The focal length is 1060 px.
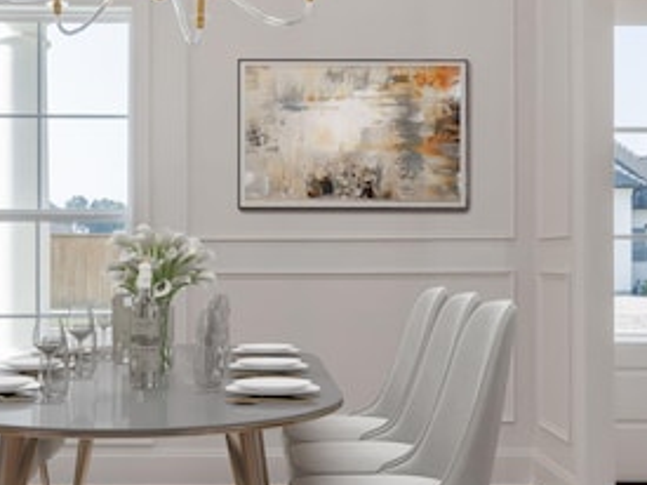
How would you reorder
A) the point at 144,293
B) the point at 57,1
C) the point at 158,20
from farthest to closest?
the point at 158,20 > the point at 57,1 > the point at 144,293

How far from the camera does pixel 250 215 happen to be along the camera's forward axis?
5.07 meters

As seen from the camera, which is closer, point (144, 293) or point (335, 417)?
point (144, 293)

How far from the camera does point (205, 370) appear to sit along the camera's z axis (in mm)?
2908

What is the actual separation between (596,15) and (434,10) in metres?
0.95

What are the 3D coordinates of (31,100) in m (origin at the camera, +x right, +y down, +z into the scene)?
(-1.42, -0.69, 5.11)

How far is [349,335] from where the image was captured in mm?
5095

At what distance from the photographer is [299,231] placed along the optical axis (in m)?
5.08

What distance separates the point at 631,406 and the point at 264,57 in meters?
2.40

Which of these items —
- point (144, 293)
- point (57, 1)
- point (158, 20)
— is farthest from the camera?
point (158, 20)

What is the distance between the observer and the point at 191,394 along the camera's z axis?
8.91ft

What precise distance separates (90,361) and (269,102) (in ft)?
7.15

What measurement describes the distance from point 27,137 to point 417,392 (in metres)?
2.58

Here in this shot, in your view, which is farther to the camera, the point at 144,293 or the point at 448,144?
the point at 448,144

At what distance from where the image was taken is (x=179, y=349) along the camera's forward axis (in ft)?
12.7

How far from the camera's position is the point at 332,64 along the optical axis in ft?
16.6

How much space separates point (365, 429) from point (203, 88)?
211 centimetres

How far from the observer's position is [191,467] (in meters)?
5.03

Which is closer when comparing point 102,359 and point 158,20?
point 102,359

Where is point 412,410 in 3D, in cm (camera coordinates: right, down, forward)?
(29, 55, 348)

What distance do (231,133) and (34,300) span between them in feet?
4.14

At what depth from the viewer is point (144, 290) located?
2.98 metres

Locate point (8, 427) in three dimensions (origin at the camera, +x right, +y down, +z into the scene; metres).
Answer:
(-0.65, 0.38, 2.16)
